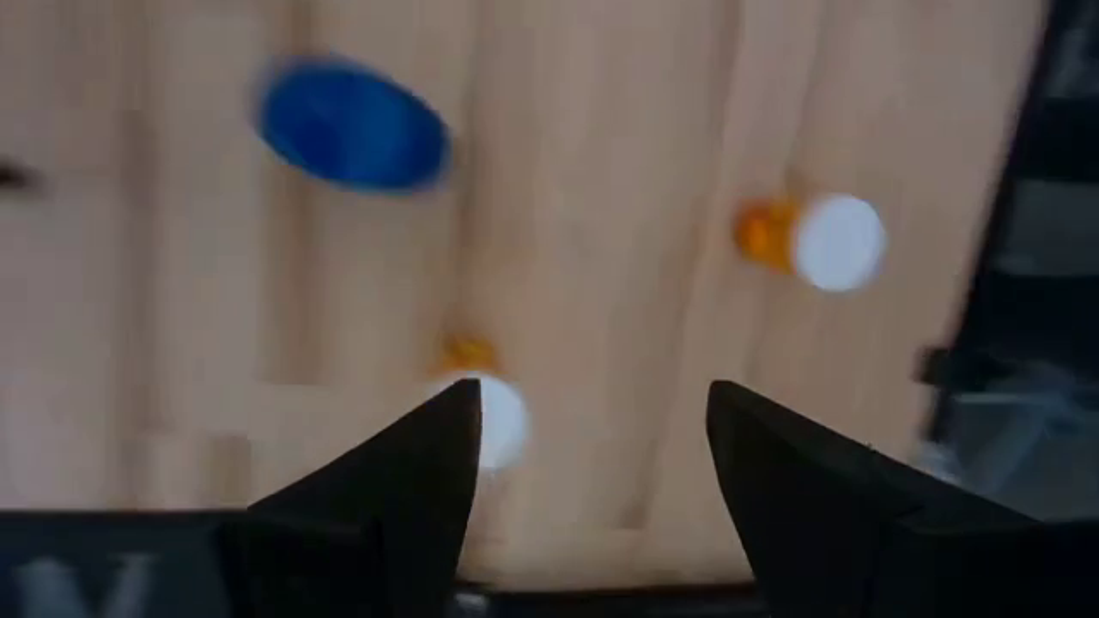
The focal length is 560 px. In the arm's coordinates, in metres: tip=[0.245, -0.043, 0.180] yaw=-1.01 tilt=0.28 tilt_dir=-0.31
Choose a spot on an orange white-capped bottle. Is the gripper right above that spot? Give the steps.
Orange white-capped bottle: pixel (814, 237)
Where the gripper would land: (495, 290)
Gap right in the image ≈ 0.143 m
Gap up in the image ≈ 0.029 m
Image right, in the arm's axes = (cos(yaw), sin(yaw)) = (cos(-1.01), sin(-1.01)) = (0.532, -0.847)
Image up, in the arm's axes = (-sin(yaw), cos(yaw)) = (0.847, 0.532)
Move = gap right * image right + gap up * image up = 0.143 * (0.532, -0.847) + 0.029 * (0.847, 0.532) = (0.101, -0.106) m
New position = tip + move = (0.245, -0.043) + (0.101, -0.106) = (0.346, -0.149) m
Length of the move = sqrt(0.101^2 + (-0.106)^2) = 0.146 m
Lined up (within 0.02 m)? 0.146 >= 0.02, so no
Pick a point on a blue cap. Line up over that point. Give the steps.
Blue cap: pixel (349, 127)
Where the gripper would land: (495, 290)
Gap right in the image ≈ -0.057 m
Gap up in the image ≈ 0.068 m
Image right, in the arm's axes = (cos(yaw), sin(yaw)) = (cos(-1.01), sin(-1.01)) = (0.532, -0.847)
Image up, in the arm's axes = (-sin(yaw), cos(yaw)) = (0.847, 0.532)
Move = gap right * image right + gap up * image up = -0.057 * (0.532, -0.847) + 0.068 * (0.847, 0.532) = (0.027, 0.084) m
New position = tip + move = (0.245, -0.043) + (0.027, 0.084) = (0.272, 0.041) m
Length of the move = sqrt(0.027^2 + 0.084^2) = 0.088 m
Lined up already (within 0.02 m)? 0.088 >= 0.02, so no
